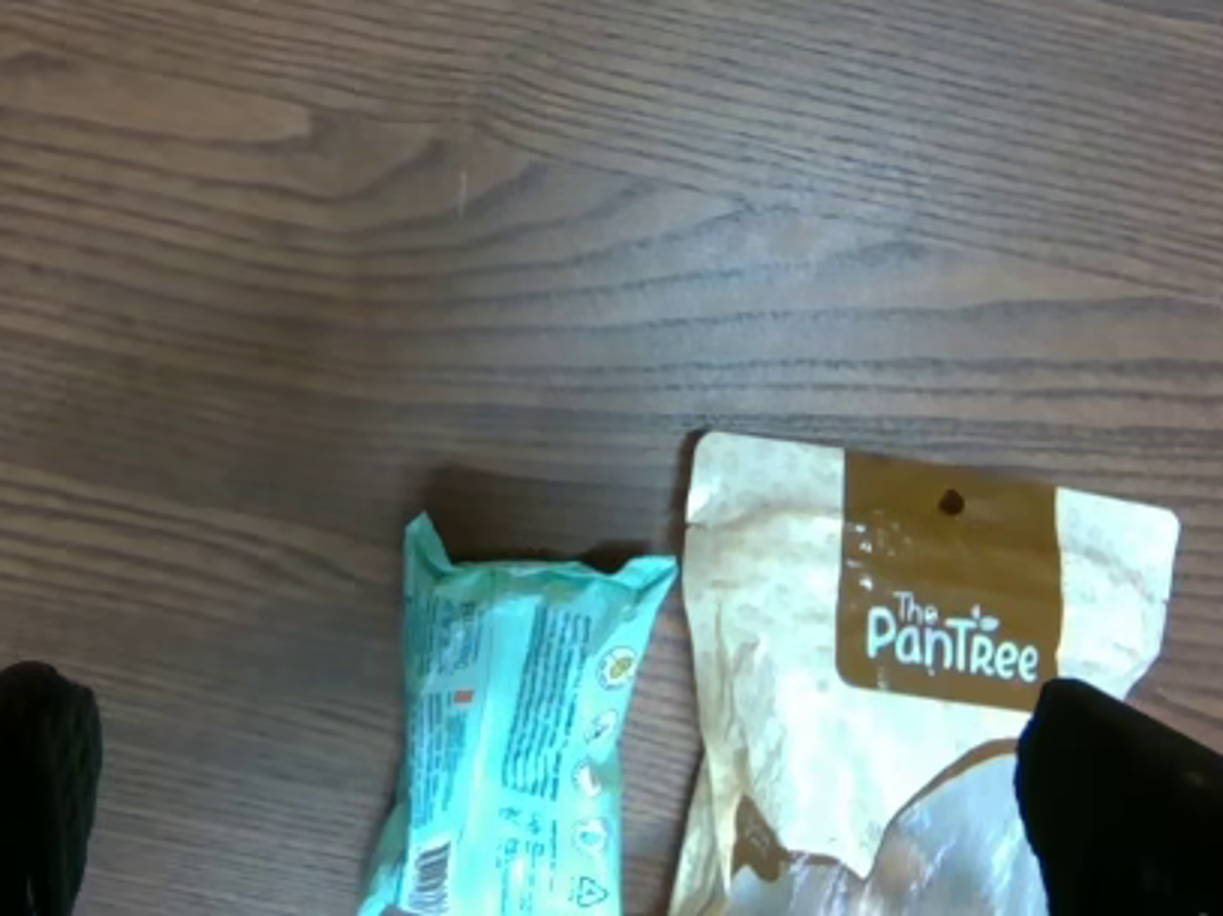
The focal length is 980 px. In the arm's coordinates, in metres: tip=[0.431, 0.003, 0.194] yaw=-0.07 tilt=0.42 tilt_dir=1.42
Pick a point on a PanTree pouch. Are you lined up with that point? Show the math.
PanTree pouch: at (902, 587)
Where the gripper would land: (524, 464)
Offset right in the image ~ 0.106 m
Offset up in the image ~ -0.032 m
Image right, in the arm's axes = (cos(yaw), sin(yaw)) = (cos(-0.07), sin(-0.07)) = (0.998, -0.070)
Image up, in the arm's axes = (-sin(yaw), cos(yaw)) = (0.070, 0.998)
Move = offset right * image right + offset up * image up = 0.106 * (0.998, -0.070) + (-0.032) * (0.070, 0.998) = (0.104, -0.039) m
Goal = tip + move = (0.431, 0.003) + (0.104, -0.039) = (0.535, -0.036) m
Distance to move = sqrt(0.104**2 + (-0.039)**2) = 0.111 m
Lined up (within 0.02 m)? 0.111 >= 0.02, so no
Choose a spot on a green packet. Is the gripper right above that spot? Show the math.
Green packet: at (524, 632)
Where the gripper would land: (524, 464)
Offset right in the image ~ 0.000 m
Offset up in the image ~ -0.042 m
Image right, in the arm's axes = (cos(yaw), sin(yaw)) = (cos(-0.07), sin(-0.07)) = (0.998, -0.070)
Image up, in the arm's axes = (-sin(yaw), cos(yaw)) = (0.070, 0.998)
Move = offset right * image right + offset up * image up = 0.000 * (0.998, -0.070) + (-0.042) * (0.070, 0.998) = (-0.003, -0.042) m
Goal = tip + move = (0.431, 0.003) + (-0.003, -0.042) = (0.428, -0.039) m
Distance to move = sqrt((-0.003)**2 + (-0.042)**2) = 0.042 m
Lined up (within 0.02 m)? 0.042 >= 0.02, so no
